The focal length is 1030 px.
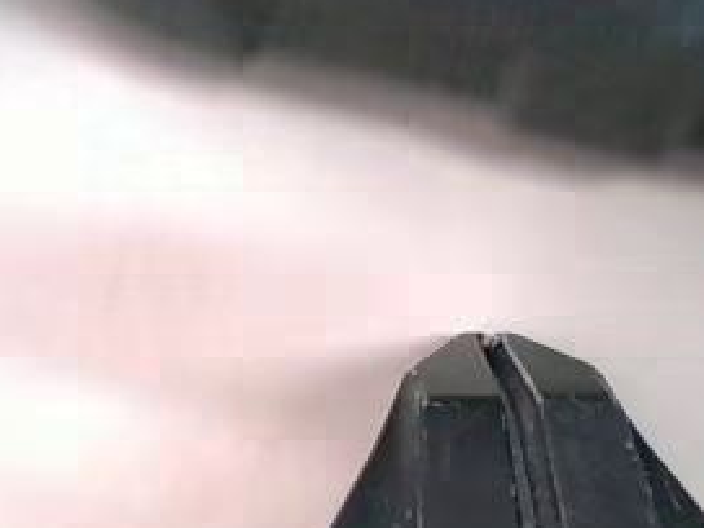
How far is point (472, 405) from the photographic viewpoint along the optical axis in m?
0.080

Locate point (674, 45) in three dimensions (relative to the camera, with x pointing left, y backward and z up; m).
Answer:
(-0.029, -0.092, 0.020)

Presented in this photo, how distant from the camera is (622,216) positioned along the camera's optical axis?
0.108 meters

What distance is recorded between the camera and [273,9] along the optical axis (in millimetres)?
100

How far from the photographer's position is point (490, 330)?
0.340 ft

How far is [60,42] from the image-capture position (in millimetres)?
114

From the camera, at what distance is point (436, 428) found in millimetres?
76

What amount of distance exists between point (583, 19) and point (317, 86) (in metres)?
0.032

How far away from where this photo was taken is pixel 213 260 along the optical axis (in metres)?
0.106

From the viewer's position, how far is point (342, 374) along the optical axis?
0.333ft

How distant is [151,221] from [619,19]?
51 mm

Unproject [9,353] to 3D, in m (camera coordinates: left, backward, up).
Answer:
(0.034, -0.102, -0.009)

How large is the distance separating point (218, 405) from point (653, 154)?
2.12 inches

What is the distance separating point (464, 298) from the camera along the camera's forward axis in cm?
10.5

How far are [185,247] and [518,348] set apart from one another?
3.6 cm

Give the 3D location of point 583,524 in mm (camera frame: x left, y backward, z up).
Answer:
(-15, -65, -17)

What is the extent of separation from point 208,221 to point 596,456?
52 millimetres
